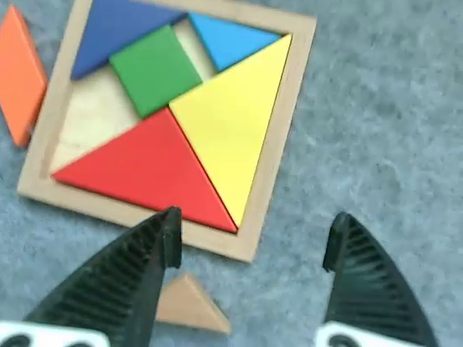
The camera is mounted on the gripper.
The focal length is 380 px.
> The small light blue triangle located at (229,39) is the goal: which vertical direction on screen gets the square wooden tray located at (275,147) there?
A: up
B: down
A
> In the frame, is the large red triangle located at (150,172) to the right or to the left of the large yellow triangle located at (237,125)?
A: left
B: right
A
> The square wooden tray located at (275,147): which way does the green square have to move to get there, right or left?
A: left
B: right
B
